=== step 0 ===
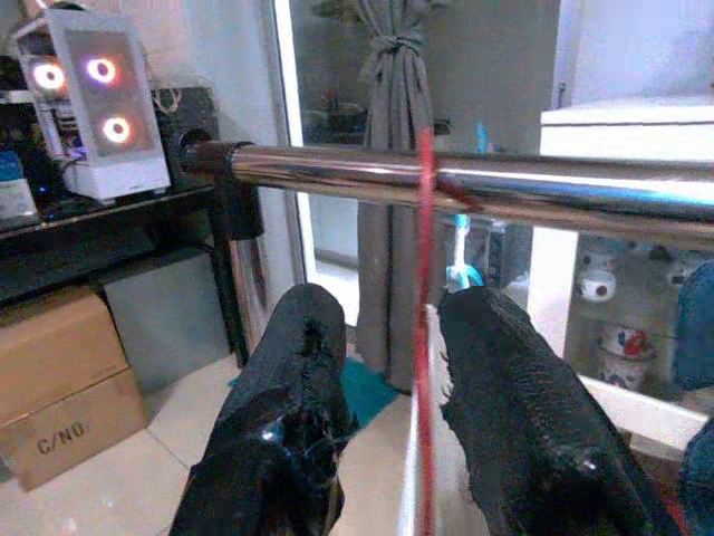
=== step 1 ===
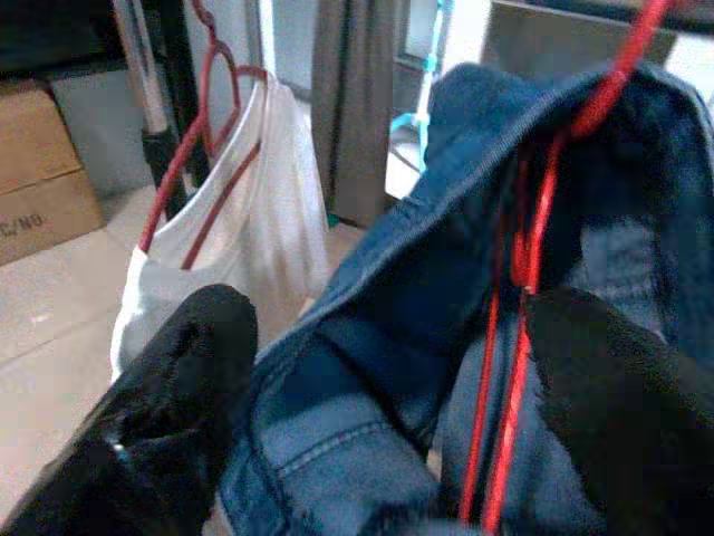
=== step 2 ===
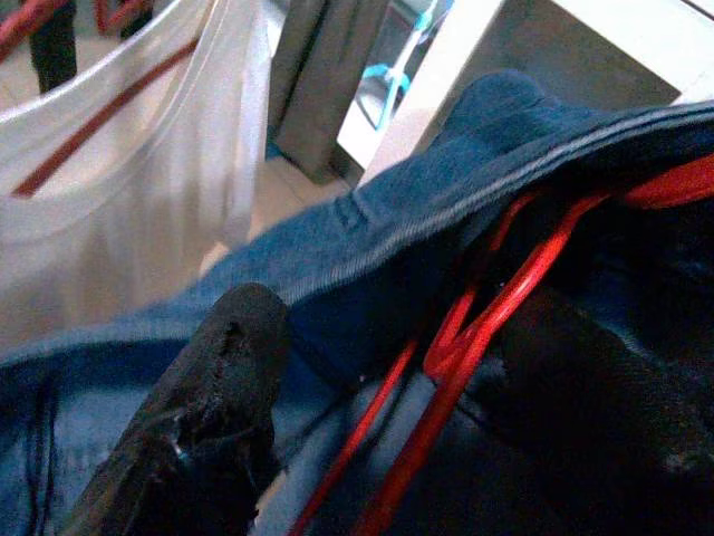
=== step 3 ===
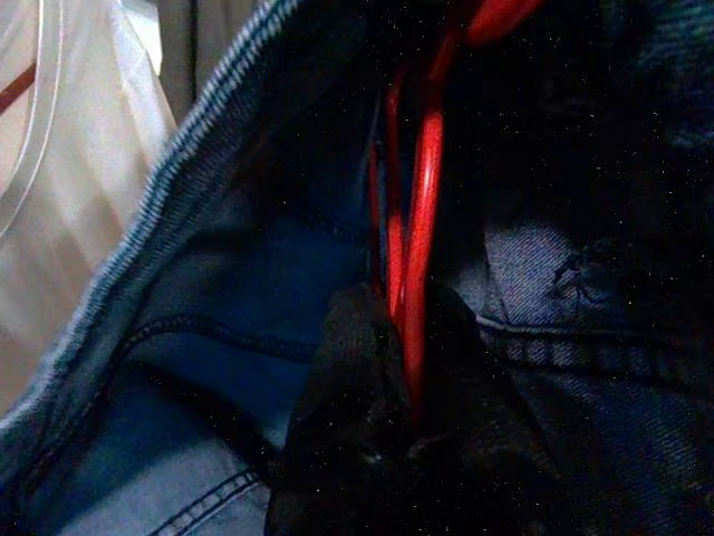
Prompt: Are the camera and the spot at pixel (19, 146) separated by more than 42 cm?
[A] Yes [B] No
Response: B

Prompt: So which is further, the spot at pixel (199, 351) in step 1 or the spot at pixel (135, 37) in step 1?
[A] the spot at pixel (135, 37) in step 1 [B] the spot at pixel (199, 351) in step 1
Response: A

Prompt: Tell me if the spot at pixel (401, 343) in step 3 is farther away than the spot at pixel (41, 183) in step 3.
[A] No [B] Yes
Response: A

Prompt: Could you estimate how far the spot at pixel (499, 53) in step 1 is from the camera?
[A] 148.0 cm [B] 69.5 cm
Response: B

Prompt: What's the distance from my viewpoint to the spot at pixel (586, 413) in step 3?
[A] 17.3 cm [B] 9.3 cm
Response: B

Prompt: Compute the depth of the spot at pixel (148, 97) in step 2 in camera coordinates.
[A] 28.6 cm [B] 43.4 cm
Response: A

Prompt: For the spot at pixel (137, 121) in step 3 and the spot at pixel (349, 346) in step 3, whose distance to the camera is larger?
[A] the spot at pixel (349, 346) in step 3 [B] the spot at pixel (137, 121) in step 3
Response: B

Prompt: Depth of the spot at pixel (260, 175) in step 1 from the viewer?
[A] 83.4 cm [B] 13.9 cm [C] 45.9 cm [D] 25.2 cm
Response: C

